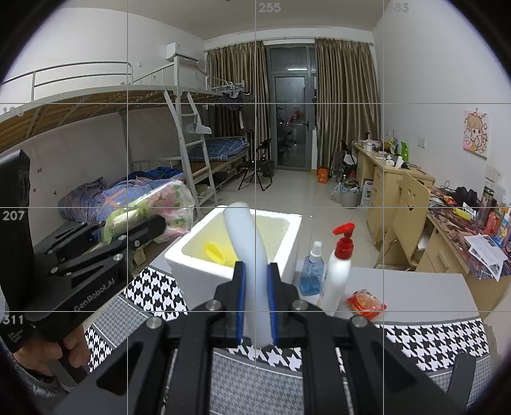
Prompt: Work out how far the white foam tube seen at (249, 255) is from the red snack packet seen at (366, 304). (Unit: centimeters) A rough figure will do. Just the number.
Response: 32

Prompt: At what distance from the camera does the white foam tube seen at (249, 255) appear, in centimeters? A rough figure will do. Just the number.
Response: 13

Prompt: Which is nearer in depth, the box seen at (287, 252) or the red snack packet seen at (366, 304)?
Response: box

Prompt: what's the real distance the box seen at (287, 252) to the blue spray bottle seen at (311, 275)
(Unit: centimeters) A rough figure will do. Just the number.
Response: 13

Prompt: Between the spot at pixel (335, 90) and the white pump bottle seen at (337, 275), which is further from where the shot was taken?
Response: spot at pixel (335, 90)

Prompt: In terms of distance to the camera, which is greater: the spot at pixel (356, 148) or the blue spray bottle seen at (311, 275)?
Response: spot at pixel (356, 148)

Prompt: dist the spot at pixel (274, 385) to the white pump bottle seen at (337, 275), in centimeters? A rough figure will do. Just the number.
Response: 20

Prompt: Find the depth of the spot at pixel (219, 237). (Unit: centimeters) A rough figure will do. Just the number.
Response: 38

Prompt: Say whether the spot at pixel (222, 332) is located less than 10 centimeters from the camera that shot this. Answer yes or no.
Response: Yes

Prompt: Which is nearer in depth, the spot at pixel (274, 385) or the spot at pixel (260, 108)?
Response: spot at pixel (274, 385)

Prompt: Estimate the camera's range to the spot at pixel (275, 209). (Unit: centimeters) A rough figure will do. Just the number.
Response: 238

